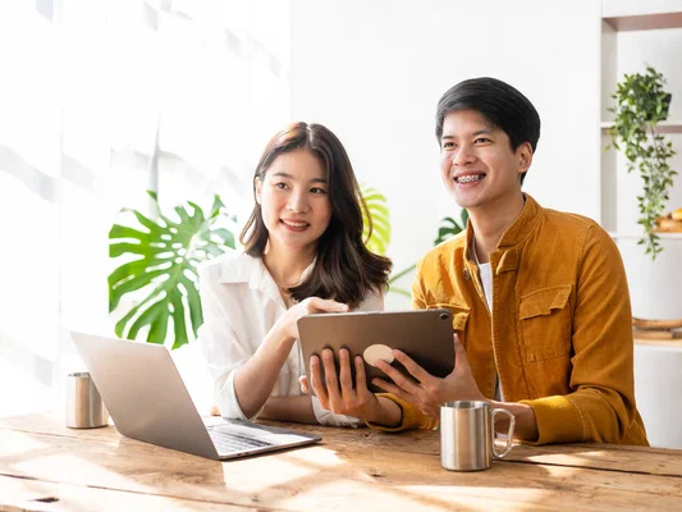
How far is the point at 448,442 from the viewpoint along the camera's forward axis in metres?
1.46

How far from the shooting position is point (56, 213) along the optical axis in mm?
2935

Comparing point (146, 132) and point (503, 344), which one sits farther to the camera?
point (146, 132)

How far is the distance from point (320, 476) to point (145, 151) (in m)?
2.39

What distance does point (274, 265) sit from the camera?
2267mm

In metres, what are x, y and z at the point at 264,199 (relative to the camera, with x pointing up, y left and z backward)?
(0.15, 0.20, -2.21)

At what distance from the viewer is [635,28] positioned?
3.57 metres

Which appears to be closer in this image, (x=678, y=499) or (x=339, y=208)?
(x=678, y=499)

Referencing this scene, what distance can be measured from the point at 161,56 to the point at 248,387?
2.11m

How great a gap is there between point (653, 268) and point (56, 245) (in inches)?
93.7

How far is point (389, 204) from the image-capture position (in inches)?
169

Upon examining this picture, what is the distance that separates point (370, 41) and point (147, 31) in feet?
4.10

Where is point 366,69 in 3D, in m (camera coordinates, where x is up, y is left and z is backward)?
(0.94, -0.13, -4.35)

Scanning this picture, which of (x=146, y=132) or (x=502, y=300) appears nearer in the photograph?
(x=502, y=300)

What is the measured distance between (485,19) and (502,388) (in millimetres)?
2402

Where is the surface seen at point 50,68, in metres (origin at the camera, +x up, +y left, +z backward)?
(0.63, 0.97, -2.91)

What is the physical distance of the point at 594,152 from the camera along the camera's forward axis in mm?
3788

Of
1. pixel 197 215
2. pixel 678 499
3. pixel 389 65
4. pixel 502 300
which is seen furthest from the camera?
pixel 389 65

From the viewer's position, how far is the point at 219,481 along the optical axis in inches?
55.6

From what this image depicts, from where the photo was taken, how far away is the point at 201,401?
3798 millimetres

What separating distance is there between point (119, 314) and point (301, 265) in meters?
1.38

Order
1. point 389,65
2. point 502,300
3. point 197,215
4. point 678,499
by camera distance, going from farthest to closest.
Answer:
point 389,65 → point 197,215 → point 502,300 → point 678,499

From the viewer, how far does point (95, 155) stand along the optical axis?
10.2 ft
